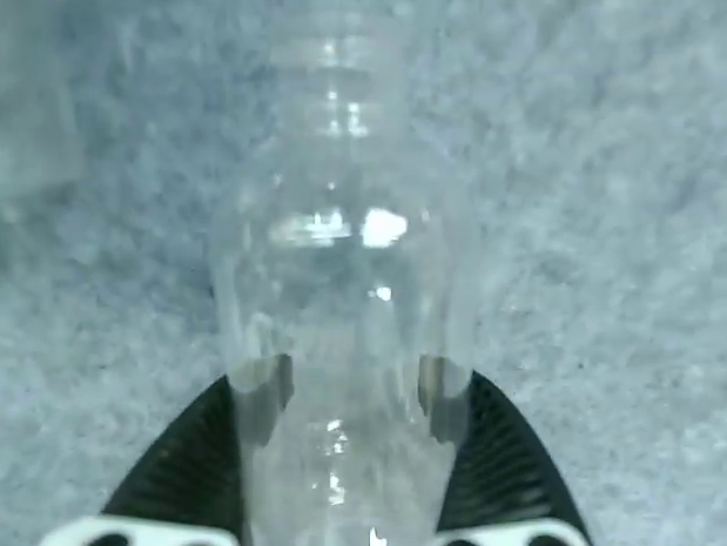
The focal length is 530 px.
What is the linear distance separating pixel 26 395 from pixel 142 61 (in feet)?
0.30

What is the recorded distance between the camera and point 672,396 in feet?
0.45

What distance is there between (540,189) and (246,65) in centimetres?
6.9

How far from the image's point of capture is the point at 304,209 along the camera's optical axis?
11.2 centimetres

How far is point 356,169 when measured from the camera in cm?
11.0

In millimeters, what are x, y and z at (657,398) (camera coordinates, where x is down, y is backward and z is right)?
(33, -138, 77)

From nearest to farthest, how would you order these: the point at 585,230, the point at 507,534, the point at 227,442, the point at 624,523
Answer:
the point at 507,534, the point at 227,442, the point at 585,230, the point at 624,523

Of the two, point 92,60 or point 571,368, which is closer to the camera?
point 92,60

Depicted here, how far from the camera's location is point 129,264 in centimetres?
12.8

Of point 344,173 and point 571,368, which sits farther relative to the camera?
point 571,368

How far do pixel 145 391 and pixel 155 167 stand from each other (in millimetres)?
60

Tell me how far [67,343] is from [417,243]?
0.09 m

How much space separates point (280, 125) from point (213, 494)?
0.07 metres

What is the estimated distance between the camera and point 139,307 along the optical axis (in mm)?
132

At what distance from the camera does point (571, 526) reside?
0.248 feet

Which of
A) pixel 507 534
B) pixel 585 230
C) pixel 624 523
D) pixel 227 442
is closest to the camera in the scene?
pixel 507 534

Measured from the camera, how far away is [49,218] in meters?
0.12

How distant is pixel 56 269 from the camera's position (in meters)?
0.13

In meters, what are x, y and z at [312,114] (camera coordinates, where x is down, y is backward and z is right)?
(-0.032, -0.107, -0.010)

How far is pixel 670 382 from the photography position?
13.6cm

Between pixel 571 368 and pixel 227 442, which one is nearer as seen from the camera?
pixel 227 442

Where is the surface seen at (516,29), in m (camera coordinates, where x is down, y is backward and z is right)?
(-0.049, -0.107, 0.031)
